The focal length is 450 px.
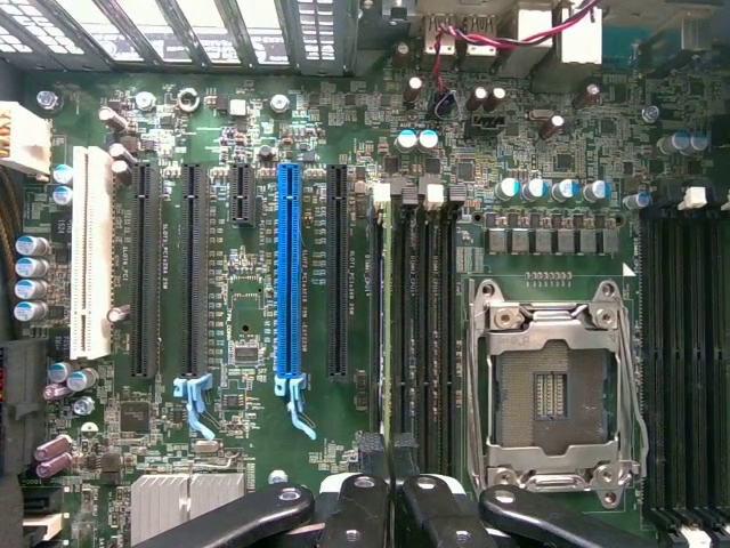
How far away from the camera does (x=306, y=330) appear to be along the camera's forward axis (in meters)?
0.196

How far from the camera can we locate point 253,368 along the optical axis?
195 mm

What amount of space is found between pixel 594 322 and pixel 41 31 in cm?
25.2

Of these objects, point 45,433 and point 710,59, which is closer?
point 45,433

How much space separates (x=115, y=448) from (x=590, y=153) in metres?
0.249

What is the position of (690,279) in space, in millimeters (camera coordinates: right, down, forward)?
(150, 0, 205)

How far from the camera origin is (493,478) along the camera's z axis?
194mm

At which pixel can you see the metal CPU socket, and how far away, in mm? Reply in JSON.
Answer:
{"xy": [554, 393], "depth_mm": 199}

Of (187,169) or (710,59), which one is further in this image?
(710,59)

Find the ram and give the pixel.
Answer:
[387,320]

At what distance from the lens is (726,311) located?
0.676ft

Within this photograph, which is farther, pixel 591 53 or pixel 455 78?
pixel 455 78

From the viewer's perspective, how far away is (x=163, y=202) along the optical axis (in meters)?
0.195

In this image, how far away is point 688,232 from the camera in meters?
0.204

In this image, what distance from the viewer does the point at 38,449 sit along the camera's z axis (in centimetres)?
17.9

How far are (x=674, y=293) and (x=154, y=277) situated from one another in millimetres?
232

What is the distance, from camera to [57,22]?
16.1 centimetres

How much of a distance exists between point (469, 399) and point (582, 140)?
0.422ft

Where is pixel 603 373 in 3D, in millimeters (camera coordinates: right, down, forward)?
(108, 43, 201)
